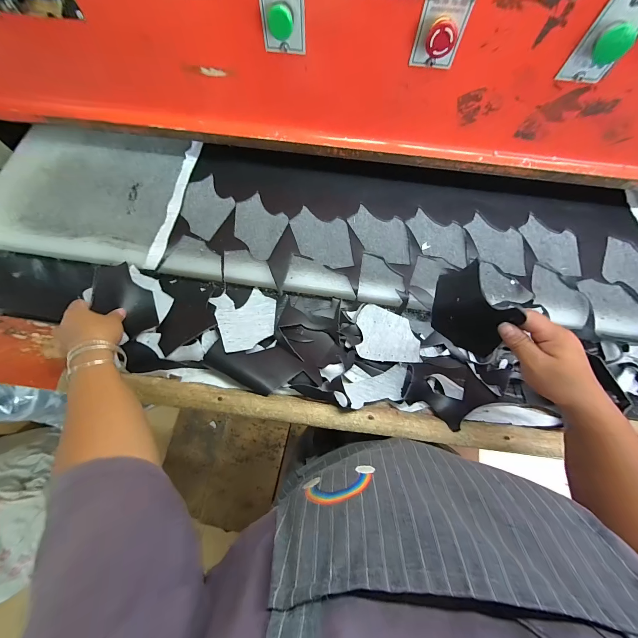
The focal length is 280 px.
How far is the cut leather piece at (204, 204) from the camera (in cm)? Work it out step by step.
Edges: (212, 176), (182, 216)
Real size ≈ 10.2 cm
Apparent size = √((212 - 182)² + (216 - 176)²) = 50 px
Depth = focal length · real size / apparent size = 280 · 10.2 / 50 = 57.1 cm
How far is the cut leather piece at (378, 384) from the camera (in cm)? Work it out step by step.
Edges: (344, 392), (406, 371)
Real size ≈ 10.7 cm
Apparent size = √((406 - 344)² + (392 - 371)²) = 65 px
Depth = focal length · real size / apparent size = 280 · 10.7 / 65 = 46.1 cm
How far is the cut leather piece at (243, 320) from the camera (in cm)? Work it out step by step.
Edges: (209, 302), (276, 302)
Real size ≈ 12.2 cm
Apparent size = 276 - 209 = 67 px
Depth = focal length · real size / apparent size = 280 · 12.2 / 67 = 51.0 cm
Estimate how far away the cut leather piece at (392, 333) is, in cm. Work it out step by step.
Edges: (356, 346), (420, 345)
Real size ≈ 11.5 cm
Apparent size = √((420 - 356)² + (346 - 345)²) = 64 px
Depth = focal length · real size / apparent size = 280 · 11.5 / 64 = 50.3 cm
